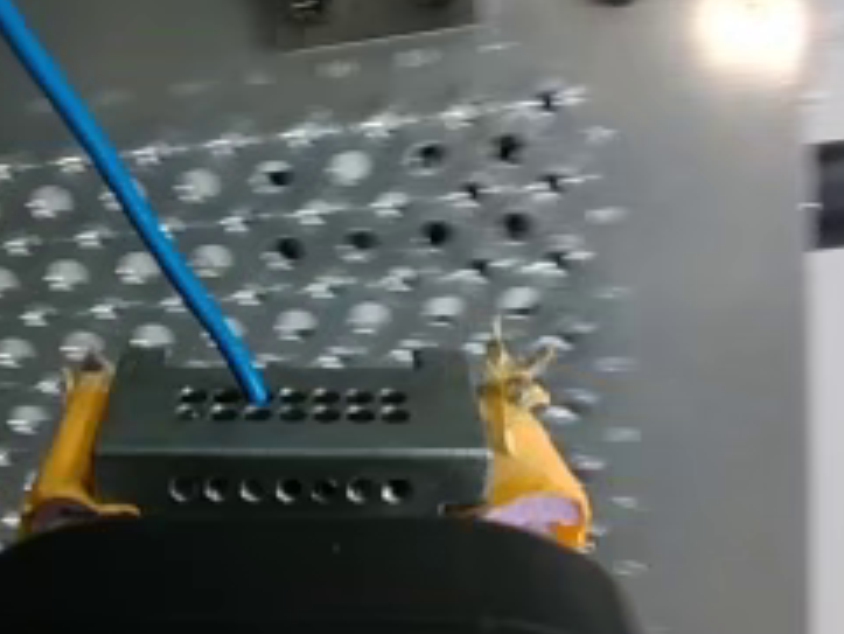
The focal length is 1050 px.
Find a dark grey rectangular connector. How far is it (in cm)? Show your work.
Position in the image: (365, 439)
Edge pixels: (103, 432), (481, 432)
Apparent size = 481 - 103 = 378 px
Actual size ~ 4.5 cm
Depth = focal length * actual size / apparent size = 1050 * 4.5 / 378 = 12.5 cm
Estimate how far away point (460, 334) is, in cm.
28.1
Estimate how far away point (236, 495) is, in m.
0.12
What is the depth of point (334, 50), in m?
0.26
